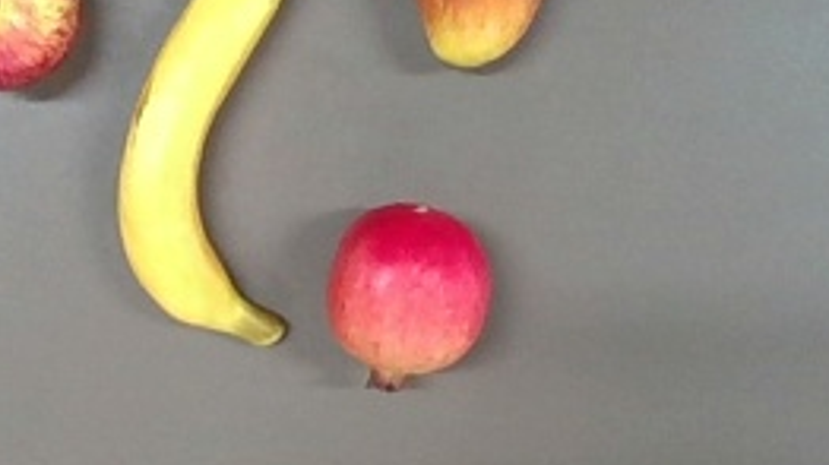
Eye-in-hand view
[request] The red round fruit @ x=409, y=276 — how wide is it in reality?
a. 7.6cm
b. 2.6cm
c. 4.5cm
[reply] a
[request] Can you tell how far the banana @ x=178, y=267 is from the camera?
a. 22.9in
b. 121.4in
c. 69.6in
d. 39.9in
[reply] a
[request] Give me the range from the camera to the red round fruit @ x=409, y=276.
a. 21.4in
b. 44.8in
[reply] a
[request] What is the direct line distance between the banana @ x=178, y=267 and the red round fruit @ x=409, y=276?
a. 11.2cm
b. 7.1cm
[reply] a
